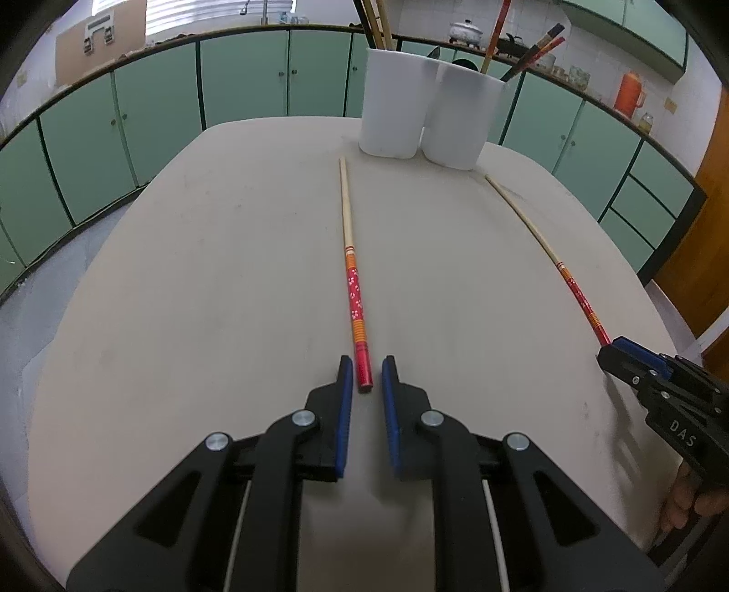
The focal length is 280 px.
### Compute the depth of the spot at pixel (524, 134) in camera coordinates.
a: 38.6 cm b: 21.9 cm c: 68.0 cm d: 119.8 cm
d

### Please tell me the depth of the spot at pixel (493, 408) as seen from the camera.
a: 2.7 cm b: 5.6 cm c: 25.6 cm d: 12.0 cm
d

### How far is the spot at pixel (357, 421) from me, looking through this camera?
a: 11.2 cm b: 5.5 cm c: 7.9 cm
a

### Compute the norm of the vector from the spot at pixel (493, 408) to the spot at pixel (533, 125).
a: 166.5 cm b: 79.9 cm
a

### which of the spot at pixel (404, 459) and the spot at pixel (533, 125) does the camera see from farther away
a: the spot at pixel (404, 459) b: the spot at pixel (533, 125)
b

